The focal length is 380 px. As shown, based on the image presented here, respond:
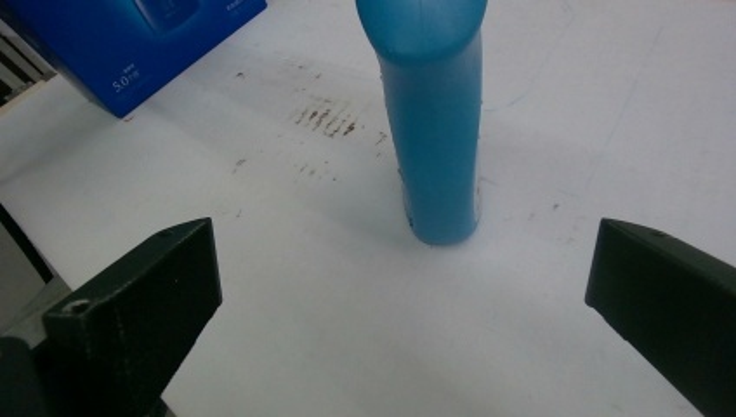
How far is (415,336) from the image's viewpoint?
0.22 meters

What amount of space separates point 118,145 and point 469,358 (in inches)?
16.00

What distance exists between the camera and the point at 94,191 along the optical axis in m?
0.36

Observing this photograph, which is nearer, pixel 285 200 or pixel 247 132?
pixel 285 200

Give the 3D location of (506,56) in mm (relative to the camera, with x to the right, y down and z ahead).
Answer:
(126, -138, 342)

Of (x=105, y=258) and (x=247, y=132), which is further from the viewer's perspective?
(x=247, y=132)

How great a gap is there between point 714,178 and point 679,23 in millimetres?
166

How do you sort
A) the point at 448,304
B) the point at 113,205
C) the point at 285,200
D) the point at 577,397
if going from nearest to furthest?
1. the point at 577,397
2. the point at 448,304
3. the point at 285,200
4. the point at 113,205

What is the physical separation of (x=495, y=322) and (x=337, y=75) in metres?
0.28

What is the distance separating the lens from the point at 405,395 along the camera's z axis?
202mm

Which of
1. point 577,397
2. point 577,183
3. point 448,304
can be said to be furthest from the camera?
point 577,183

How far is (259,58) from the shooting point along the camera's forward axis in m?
0.44

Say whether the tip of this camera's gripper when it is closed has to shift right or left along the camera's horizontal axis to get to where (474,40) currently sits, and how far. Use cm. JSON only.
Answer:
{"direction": "right", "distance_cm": 3.0}

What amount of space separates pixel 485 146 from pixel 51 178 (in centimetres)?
43.7

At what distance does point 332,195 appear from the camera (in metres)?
0.29

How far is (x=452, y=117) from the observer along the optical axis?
0.16m

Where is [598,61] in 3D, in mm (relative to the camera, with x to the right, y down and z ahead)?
(191, -122, 311)

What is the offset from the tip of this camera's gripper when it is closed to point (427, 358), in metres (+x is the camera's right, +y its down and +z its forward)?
(0.025, 0.078, 0.098)

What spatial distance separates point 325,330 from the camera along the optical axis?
0.23 meters

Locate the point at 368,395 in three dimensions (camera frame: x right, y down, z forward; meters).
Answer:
(0.001, 0.103, 0.206)

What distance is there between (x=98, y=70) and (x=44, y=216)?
0.16 metres

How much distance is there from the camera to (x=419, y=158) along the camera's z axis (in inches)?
7.21

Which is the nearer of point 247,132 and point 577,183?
point 577,183

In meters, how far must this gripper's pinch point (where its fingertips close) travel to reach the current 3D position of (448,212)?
0.11

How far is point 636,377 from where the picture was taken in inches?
7.22

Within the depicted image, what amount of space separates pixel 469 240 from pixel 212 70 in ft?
1.22

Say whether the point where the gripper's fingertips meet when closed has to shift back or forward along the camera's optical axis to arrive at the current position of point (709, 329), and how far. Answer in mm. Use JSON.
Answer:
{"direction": "back", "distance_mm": 47}
